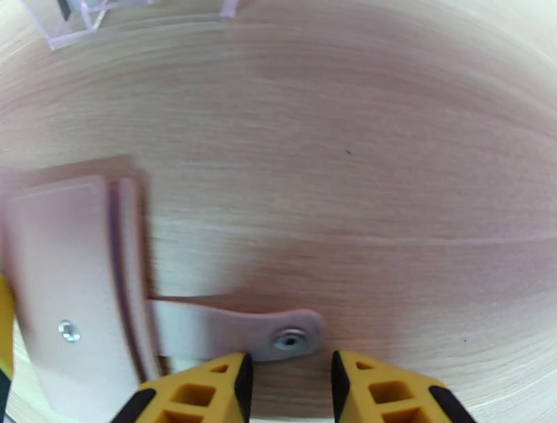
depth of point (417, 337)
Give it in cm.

9.3

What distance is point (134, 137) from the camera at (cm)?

8.7

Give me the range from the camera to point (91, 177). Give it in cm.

8.5

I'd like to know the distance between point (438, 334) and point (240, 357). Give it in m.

0.073

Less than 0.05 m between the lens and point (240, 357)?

No

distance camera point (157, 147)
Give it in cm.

8.7

